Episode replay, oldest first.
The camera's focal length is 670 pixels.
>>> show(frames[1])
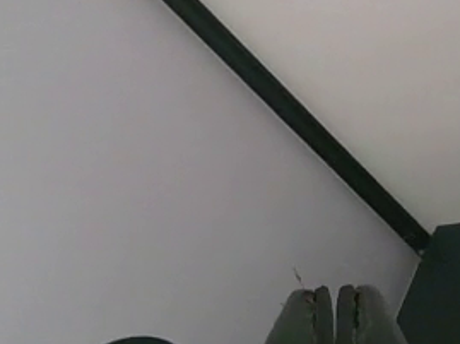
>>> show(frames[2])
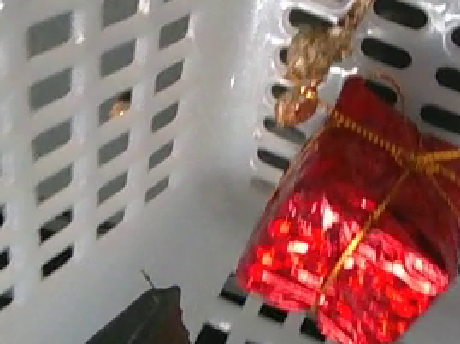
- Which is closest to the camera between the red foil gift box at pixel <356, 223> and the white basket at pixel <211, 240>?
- The red foil gift box.
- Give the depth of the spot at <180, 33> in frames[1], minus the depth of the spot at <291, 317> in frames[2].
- 83.8 cm.
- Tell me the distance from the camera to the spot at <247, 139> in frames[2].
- Approx. 15.7 cm.
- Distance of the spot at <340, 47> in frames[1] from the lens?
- Approx. 90.2 cm.
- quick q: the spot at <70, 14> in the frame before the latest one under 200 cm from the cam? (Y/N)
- Y.
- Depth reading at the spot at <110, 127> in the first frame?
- Approx. 92.2 cm.
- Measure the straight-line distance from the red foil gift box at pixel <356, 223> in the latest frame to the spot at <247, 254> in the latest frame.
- Approx. 2.5 cm.
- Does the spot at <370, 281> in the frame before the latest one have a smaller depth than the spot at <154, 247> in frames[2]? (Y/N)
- N.
